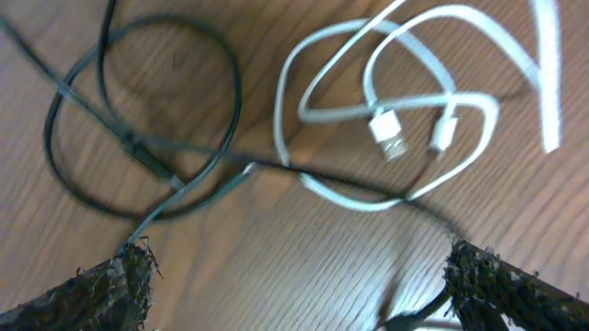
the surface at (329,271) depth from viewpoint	18.4cm
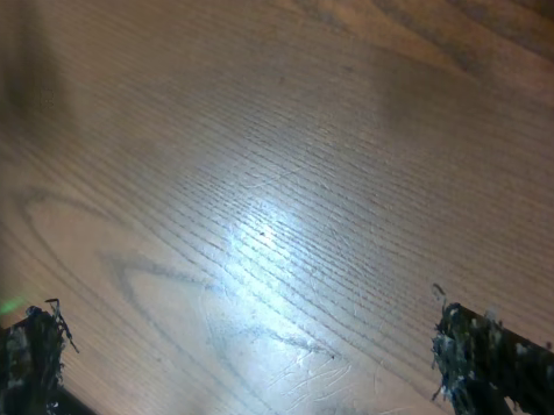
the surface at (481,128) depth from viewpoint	20.0cm
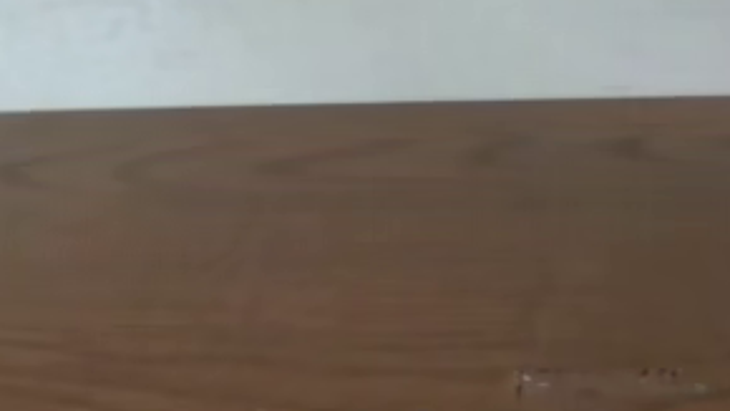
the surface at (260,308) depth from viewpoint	41.1cm
